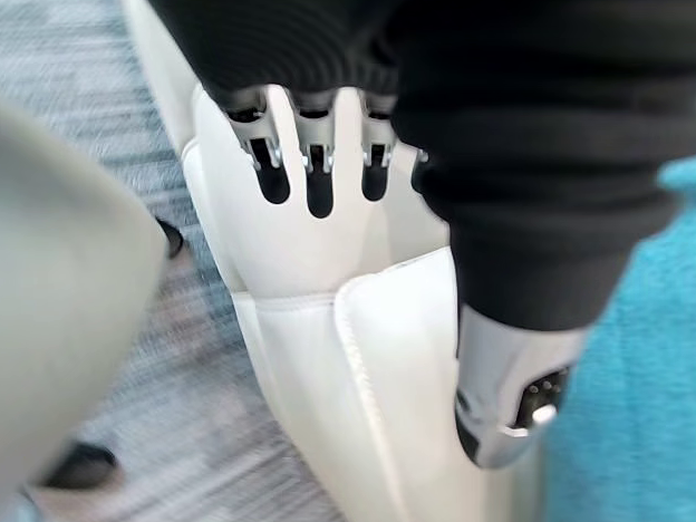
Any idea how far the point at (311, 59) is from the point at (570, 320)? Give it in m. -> 0.070
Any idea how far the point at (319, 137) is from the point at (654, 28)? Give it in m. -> 0.123
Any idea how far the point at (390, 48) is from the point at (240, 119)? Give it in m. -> 0.084
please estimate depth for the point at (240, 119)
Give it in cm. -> 12.6
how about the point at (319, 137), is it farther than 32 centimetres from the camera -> No.
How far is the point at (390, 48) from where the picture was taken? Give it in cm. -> 5.9
